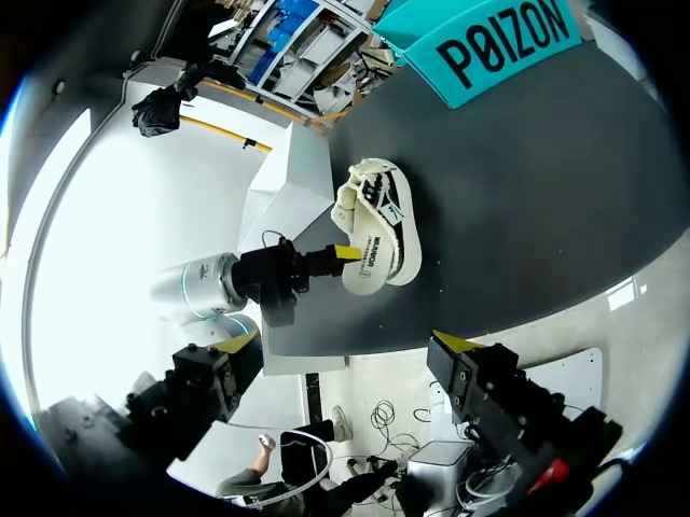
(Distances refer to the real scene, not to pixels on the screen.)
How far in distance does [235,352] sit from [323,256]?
0.246 metres

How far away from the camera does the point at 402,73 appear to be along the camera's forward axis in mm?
464

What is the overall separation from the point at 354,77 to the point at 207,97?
1.392 meters

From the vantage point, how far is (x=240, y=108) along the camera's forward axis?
1.689 meters

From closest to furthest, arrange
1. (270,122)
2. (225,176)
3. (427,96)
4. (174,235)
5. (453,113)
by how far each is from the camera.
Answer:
(453,113)
(427,96)
(174,235)
(225,176)
(270,122)

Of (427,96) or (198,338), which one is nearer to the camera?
(198,338)

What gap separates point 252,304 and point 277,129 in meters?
1.709

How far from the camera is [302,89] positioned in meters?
1.827

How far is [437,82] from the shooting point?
27.6cm

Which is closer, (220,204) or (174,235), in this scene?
(174,235)

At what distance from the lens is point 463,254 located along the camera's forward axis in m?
0.284

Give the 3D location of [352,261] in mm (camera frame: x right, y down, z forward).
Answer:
(6, 6, 329)

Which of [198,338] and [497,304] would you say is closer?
[497,304]

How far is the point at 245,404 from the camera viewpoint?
1.234m

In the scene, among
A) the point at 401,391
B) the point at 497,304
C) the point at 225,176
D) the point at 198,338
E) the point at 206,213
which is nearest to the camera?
the point at 497,304

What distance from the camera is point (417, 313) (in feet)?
1.054

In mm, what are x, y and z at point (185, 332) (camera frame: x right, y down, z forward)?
(-270, 126, 295)

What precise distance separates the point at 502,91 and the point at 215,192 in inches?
72.13

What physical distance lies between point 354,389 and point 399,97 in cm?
153.5

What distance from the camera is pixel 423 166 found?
0.368 m

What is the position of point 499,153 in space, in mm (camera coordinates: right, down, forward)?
(224, -153, 255)

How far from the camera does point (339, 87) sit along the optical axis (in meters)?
1.933

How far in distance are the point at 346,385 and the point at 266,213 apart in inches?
50.89
